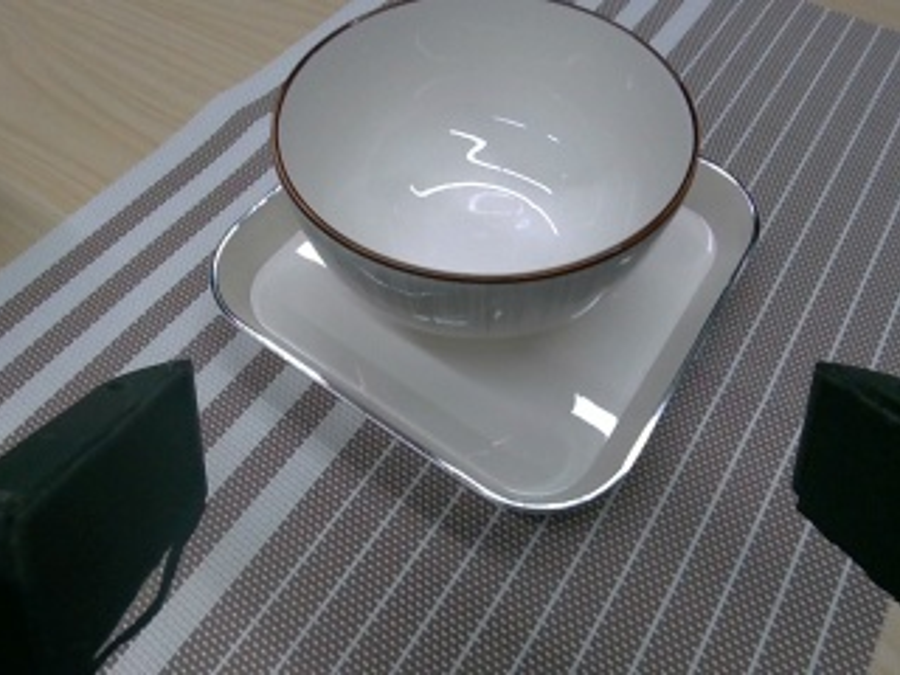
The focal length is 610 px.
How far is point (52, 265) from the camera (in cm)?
22.9
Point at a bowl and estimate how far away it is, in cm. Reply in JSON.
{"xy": [490, 248], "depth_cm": 22.2}
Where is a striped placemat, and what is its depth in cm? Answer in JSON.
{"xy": [358, 569], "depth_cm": 17.2}
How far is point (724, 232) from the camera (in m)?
0.223
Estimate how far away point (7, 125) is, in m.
0.268
